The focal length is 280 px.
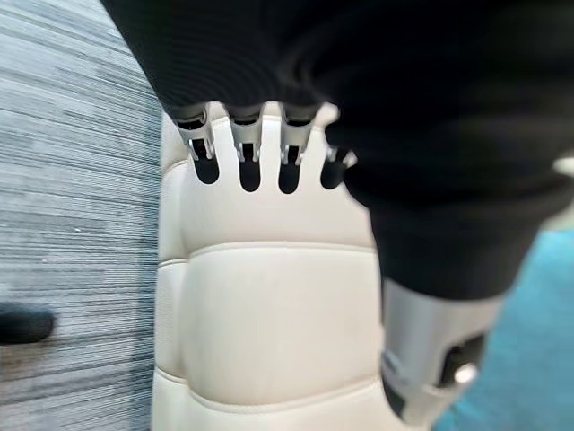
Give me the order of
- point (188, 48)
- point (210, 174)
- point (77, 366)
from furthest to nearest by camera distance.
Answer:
point (77, 366), point (210, 174), point (188, 48)

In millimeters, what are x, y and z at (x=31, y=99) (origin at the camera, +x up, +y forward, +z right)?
(244, 513, -481)

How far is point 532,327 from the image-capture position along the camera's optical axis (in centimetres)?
37.0

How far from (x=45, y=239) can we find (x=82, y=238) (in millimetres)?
52

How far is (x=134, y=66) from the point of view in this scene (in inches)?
24.63

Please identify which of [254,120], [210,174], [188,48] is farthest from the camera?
[210,174]

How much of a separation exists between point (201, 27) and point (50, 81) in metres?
0.706

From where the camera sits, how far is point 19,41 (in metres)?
0.517

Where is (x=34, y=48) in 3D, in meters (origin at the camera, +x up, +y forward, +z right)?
(0.352, 0.529, -0.496)

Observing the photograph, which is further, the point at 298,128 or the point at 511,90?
the point at 298,128

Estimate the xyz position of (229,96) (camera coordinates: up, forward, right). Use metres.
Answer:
(0.035, 0.073, -0.017)

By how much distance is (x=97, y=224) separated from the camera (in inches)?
20.78

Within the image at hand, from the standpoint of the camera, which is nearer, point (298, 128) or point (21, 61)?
point (298, 128)

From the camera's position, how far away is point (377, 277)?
1.137 ft

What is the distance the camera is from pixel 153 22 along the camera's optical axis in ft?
0.171

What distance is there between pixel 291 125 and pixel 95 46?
70.2 cm

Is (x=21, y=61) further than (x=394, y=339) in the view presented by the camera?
Yes

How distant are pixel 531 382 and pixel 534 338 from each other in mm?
56

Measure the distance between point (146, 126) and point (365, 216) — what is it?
531 mm

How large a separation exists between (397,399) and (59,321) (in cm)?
59.5

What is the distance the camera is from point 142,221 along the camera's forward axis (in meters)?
0.571

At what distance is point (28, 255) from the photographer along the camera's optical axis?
0.472 m

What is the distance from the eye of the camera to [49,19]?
0.551m
